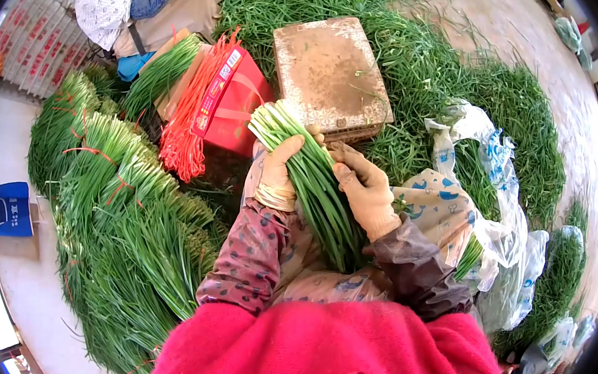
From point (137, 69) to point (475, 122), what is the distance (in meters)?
1.507

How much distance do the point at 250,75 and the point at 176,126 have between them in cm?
26.4

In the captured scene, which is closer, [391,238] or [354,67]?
[391,238]

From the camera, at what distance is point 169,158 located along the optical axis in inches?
20.49

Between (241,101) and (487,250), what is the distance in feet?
3.264

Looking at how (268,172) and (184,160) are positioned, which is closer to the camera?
(268,172)

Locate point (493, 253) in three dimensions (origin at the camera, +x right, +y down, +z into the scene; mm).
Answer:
(721, 248, 550)

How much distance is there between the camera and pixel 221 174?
3.138ft

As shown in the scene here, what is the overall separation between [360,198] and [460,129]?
2.080ft

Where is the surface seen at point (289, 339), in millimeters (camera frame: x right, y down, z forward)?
(-9, 167, 201)

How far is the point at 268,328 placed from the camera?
0.714ft

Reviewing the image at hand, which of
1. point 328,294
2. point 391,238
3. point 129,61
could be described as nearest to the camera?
point 391,238

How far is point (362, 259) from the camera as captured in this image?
0.364 meters

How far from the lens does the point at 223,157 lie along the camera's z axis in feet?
3.087

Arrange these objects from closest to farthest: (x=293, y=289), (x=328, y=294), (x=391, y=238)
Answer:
(x=391, y=238) < (x=328, y=294) < (x=293, y=289)

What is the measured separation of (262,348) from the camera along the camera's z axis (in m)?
0.180

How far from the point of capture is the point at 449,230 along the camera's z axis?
402 mm

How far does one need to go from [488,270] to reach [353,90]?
2.539 feet

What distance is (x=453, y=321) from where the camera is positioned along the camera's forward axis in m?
0.204

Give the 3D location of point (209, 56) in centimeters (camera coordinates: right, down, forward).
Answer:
(-25.7, -38.1, 52.5)

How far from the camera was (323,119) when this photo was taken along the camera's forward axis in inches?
24.89

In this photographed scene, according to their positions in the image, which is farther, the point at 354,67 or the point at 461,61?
the point at 461,61

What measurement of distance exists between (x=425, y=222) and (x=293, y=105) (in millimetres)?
490
